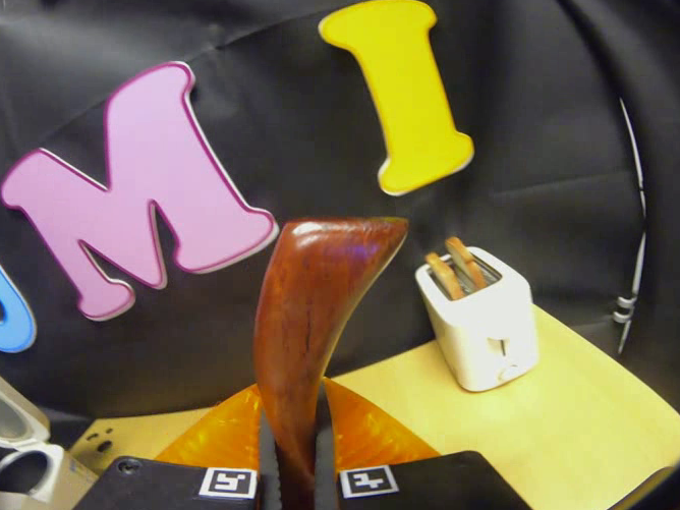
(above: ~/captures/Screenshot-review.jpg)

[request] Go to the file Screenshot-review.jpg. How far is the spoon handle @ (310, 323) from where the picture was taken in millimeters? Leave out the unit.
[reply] 83
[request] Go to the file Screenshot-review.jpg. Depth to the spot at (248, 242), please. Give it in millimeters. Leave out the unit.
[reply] 425
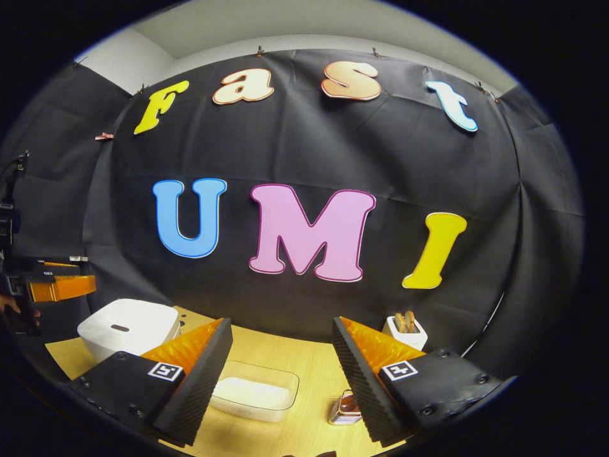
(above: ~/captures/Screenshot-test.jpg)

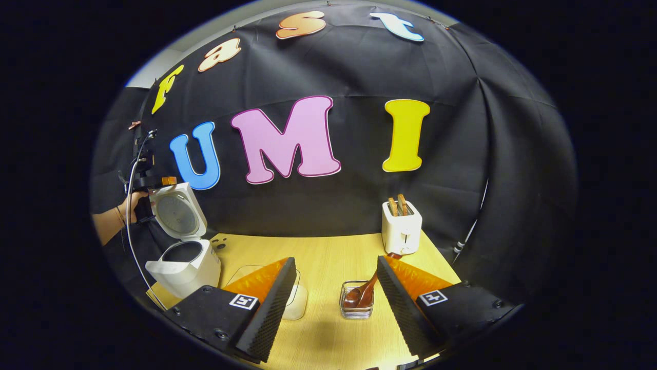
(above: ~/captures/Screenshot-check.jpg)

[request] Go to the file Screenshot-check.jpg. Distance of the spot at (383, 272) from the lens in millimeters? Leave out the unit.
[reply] 118
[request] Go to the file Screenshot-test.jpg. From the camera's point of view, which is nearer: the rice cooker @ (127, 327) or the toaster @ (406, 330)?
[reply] rice cooker
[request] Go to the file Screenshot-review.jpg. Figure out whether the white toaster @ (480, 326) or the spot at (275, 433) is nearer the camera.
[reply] spot at (275, 433)
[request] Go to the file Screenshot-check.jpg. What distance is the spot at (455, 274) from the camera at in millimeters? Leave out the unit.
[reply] 340
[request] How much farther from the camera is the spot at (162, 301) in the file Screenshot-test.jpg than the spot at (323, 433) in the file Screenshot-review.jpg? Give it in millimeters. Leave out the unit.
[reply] 643
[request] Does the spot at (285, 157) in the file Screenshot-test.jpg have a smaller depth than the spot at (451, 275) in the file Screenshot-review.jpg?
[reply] no
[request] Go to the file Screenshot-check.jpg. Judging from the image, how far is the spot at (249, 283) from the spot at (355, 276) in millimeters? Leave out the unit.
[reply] 464
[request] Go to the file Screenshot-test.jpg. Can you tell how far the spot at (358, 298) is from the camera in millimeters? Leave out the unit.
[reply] 626
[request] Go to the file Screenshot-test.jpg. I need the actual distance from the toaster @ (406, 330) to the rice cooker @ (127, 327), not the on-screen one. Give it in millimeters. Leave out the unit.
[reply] 829
